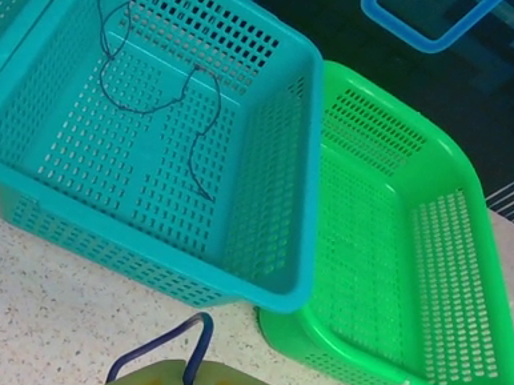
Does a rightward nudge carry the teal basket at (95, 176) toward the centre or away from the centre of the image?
toward the centre

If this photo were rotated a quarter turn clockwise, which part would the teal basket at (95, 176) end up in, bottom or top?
top

